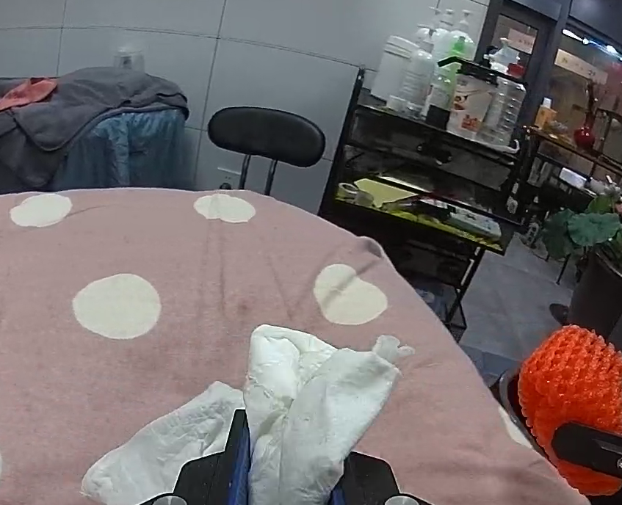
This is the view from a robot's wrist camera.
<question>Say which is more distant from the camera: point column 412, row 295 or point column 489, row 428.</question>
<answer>Point column 412, row 295, it's more distant.</answer>
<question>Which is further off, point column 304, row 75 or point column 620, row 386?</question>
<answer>Probably point column 304, row 75.</answer>
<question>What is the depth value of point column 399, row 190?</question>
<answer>Somewhere near 30.3 inches.</answer>
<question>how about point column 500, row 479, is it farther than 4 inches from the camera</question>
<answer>Yes.</answer>
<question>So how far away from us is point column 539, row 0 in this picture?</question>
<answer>I'd estimate 136.5 inches.</answer>
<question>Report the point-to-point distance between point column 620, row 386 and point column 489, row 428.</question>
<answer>Roughly 5.0 inches.</answer>
